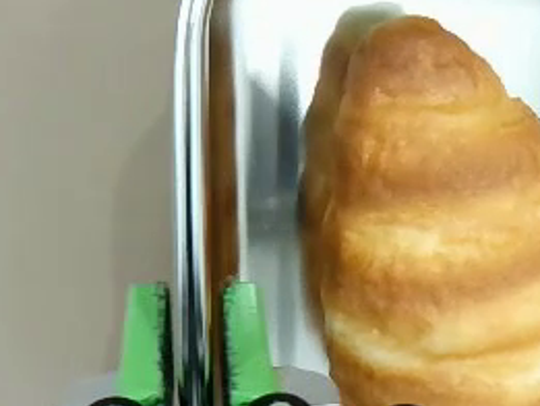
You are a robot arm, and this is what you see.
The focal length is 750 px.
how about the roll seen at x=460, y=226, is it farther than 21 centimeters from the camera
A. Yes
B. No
B.
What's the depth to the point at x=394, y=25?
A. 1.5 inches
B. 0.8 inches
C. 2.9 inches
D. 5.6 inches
D.
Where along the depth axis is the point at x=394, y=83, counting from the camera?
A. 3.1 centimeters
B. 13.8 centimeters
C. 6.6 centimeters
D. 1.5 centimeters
B.
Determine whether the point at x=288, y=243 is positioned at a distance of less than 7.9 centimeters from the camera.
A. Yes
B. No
B.
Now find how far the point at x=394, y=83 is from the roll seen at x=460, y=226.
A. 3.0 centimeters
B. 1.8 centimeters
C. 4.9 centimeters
A.
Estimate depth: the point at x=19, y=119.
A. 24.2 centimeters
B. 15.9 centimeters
B.
